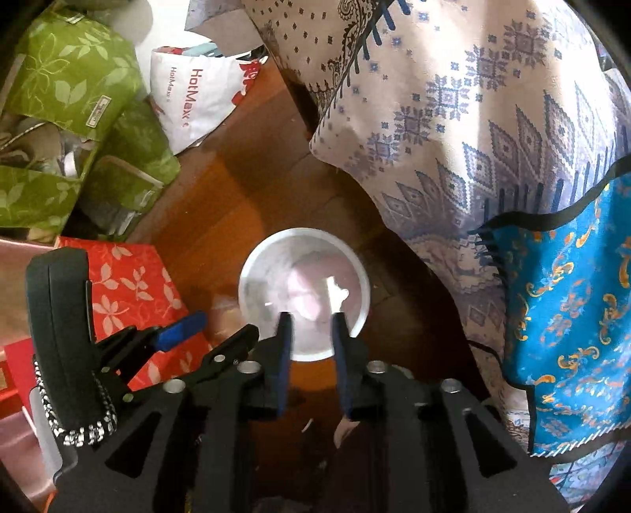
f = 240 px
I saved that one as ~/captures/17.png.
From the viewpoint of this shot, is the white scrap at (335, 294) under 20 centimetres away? No
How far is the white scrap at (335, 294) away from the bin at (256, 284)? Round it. I get 17 centimetres.
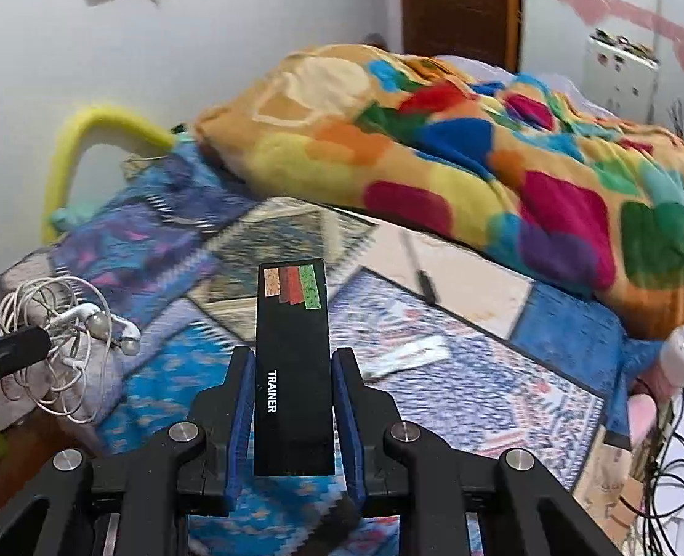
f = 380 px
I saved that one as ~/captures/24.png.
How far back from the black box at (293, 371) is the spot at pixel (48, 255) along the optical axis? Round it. 37 centimetres, approximately.
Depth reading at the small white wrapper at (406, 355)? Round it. Its depth is about 37 centimetres.
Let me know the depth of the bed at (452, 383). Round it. It's about 35 centimetres away.
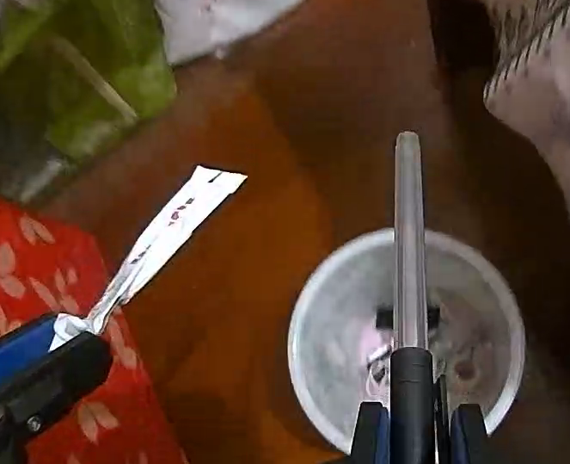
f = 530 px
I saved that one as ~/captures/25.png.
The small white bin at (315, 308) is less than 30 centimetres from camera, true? No
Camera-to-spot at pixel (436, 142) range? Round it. Roughly 63 centimetres from the viewpoint.
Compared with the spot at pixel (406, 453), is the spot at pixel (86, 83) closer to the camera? No
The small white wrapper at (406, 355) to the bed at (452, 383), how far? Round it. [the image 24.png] Somewhere around 5 centimetres.
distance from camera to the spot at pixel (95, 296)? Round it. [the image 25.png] About 67 centimetres.
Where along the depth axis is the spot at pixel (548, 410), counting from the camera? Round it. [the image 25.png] Roughly 50 centimetres from the viewpoint.
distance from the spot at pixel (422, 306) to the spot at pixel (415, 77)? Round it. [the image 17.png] Straight line: 48 centimetres.
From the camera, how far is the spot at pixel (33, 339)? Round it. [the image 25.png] It's roughly 16 centimetres from the lens.
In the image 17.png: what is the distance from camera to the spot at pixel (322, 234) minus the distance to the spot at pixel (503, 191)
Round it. About 24 centimetres.
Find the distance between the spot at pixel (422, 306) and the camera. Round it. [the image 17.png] Looks like 47 centimetres.
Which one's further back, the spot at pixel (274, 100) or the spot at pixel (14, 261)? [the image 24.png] My answer is the spot at pixel (14, 261).
